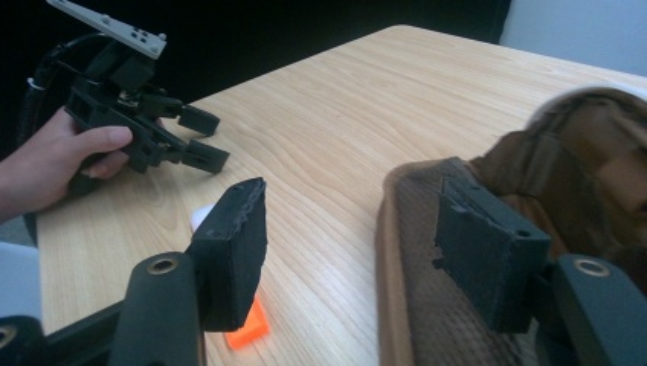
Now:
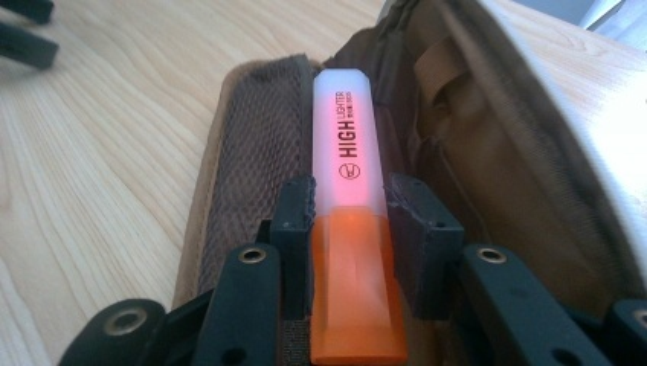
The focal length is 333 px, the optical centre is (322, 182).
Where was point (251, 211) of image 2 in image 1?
[452, 313]
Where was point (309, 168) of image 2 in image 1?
hidden
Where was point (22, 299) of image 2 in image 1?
out of view
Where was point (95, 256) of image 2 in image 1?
[286, 346]
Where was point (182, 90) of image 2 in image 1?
[325, 185]
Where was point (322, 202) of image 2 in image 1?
hidden
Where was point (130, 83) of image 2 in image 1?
[280, 180]
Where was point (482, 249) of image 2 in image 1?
on the gripper
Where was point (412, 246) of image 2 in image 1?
on the gripper
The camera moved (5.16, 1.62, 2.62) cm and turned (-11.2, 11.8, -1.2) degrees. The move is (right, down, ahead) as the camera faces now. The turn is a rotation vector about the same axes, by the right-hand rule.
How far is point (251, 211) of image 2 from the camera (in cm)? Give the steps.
In image 1: (452, 313)
Lens distortion: small
Without the rotation = (452, 313) rotated by (11.2, -11.8, 1.2) degrees = (371, 239)
Shift in x = 371 - 251 = 120 px
Pixels from centre = 371 - 322 = 49 px
Depth = (focal length * move right - pixels from centre * move ahead) / shift = (333 * 5.16 - 49 * 2.62) / 120 = (1718.28 - 128.38) / 120 = 1589.9 / 120 = 13.2 cm
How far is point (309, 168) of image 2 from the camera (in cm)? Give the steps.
In image 1: hidden, so can't triangulate
Depth by eye: about 13.0 cm
